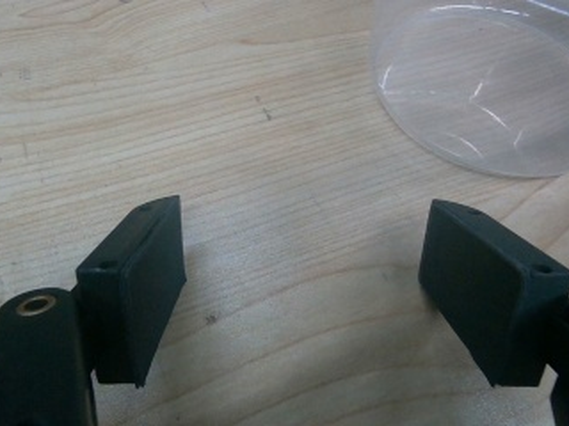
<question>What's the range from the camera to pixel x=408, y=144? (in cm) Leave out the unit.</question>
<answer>13.2</answer>
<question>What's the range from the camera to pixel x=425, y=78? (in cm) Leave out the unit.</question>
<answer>14.7</answer>
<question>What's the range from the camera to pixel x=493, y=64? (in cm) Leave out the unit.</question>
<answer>15.2</answer>
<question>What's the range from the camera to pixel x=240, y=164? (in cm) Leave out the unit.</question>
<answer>12.5</answer>
